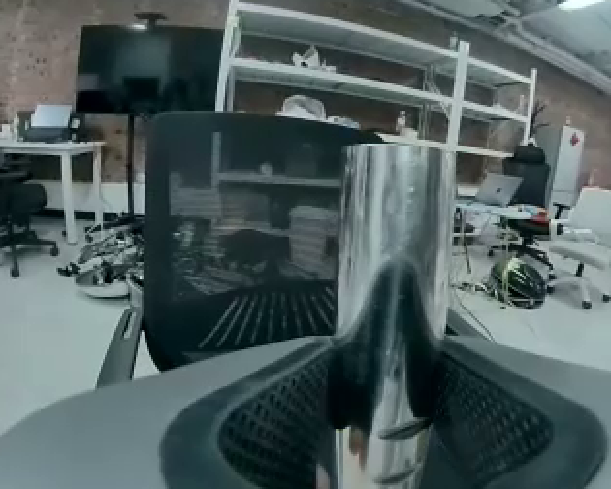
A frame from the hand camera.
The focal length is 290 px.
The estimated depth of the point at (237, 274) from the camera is 56.6 cm.
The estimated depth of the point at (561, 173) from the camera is 276.3 cm.
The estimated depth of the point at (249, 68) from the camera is 210.8 cm.
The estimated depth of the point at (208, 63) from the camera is 222.3 cm.
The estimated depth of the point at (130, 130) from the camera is 244.0 cm.
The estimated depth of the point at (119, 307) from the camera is 165.0 cm.
